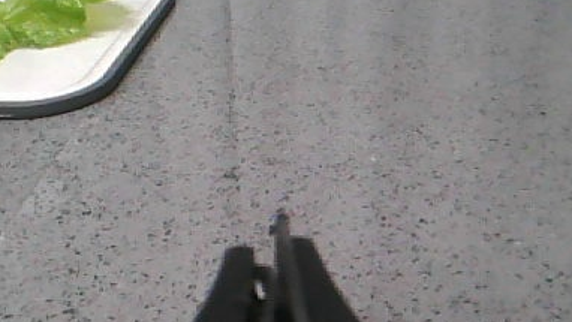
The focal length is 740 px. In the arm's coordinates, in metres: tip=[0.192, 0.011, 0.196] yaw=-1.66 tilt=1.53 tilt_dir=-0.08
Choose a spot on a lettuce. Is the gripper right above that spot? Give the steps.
Lettuce: at (41, 14)
Where the gripper would land: below the image
Gap right in the image ~ -0.149 m
Gap up in the image ~ 0.363 m
Image right, in the arm's axes = (cos(yaw), sin(yaw)) = (cos(-1.66), sin(-1.66)) = (-0.089, -0.996)
Image up, in the arm's axes = (-sin(yaw), cos(yaw)) = (0.996, -0.089)
Move = gap right * image right + gap up * image up = -0.149 * (-0.089, -0.996) + 0.363 * (0.996, -0.089) = (0.375, 0.116) m
New position = tip + move = (0.192, 0.011) + (0.375, 0.116) = (0.567, 0.127) m
Length of the move = sqrt(0.375**2 + 0.116**2) = 0.393 m
Lined up (within 0.02 m)? 0.393 >= 0.02, so no
